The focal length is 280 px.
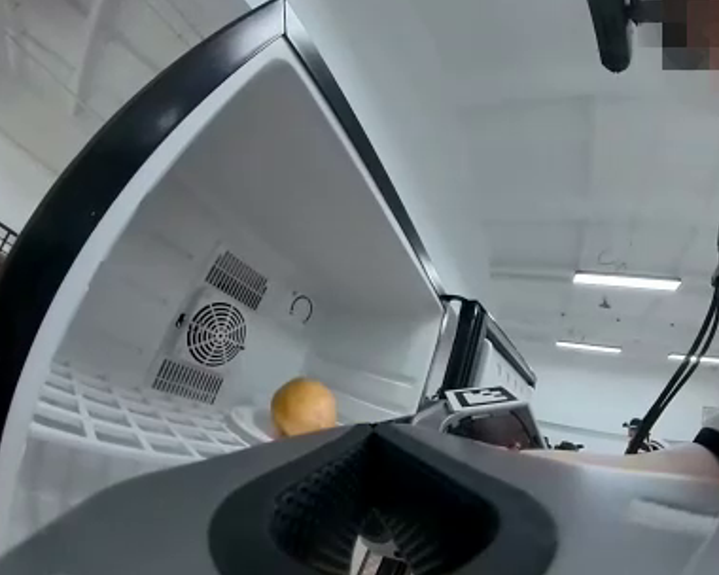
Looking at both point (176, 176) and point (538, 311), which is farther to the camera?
point (538, 311)

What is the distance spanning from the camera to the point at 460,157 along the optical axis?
2.760 m

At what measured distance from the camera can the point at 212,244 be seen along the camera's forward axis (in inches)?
12.65

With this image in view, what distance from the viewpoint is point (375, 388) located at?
387 millimetres

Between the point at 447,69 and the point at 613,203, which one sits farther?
the point at 613,203

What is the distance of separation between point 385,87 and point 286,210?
184.9 centimetres

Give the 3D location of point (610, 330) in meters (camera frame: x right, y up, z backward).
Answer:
(4.829, -0.828, -4.363)

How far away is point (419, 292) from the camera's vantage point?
0.356 meters

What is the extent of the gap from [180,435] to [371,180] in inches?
9.58

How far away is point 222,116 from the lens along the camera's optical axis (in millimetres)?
179

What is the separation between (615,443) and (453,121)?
22.319 ft

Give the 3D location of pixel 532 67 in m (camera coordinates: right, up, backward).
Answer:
(1.420, 1.857, -1.791)

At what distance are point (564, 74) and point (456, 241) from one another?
6.188 ft

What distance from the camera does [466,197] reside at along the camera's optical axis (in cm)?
304.2

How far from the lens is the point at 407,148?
6.367ft

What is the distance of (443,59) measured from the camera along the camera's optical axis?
2051 mm

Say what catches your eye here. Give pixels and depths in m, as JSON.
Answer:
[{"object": "orange", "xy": [303, 409], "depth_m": 0.311}]
